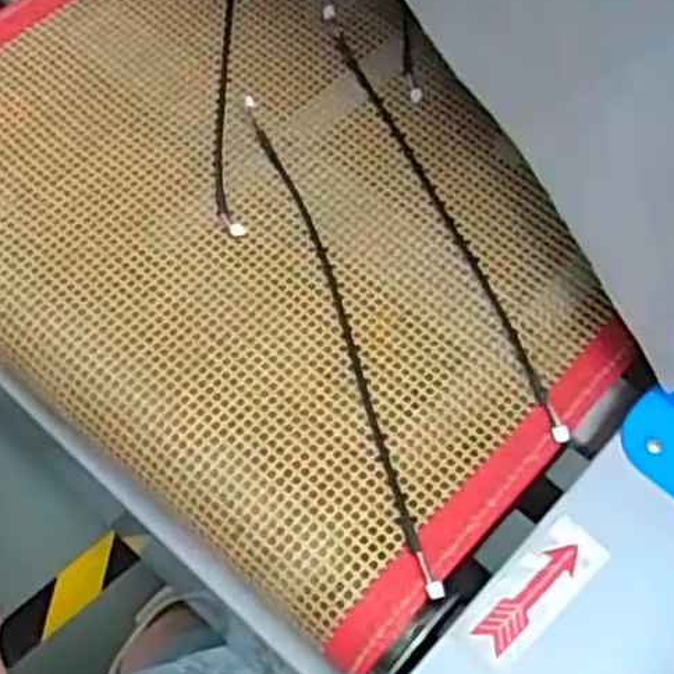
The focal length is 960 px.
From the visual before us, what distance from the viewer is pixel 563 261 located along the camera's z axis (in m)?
0.492

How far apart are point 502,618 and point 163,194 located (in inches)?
10.73

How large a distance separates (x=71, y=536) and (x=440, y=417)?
0.655 meters

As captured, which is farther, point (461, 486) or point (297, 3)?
point (297, 3)

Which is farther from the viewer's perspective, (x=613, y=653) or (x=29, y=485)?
(x=29, y=485)

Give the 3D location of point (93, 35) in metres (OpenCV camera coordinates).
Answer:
(-0.137, -0.170, 0.548)

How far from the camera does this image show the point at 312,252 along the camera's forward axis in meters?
0.481

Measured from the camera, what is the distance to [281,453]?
42.8cm

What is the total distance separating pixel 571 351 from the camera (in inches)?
18.19

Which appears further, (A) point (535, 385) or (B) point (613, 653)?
(A) point (535, 385)

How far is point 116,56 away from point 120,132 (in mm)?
52

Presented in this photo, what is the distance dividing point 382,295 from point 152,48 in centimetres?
20.3

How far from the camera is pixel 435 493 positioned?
0.418 meters

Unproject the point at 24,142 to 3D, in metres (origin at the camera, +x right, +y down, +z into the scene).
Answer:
(-0.165, -0.102, 0.510)

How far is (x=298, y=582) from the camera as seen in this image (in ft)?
1.324

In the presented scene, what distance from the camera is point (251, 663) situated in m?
0.554

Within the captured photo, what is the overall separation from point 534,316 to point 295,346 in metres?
0.118

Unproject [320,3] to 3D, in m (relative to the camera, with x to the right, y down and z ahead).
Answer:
(-0.009, -0.189, 0.555)

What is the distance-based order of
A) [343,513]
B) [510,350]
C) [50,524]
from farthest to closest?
[50,524], [510,350], [343,513]

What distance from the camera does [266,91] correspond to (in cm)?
52.6

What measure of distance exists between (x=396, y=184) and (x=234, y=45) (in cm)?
13.2

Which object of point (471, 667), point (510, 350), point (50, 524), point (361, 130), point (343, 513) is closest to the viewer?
point (471, 667)

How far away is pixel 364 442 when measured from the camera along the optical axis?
0.430m
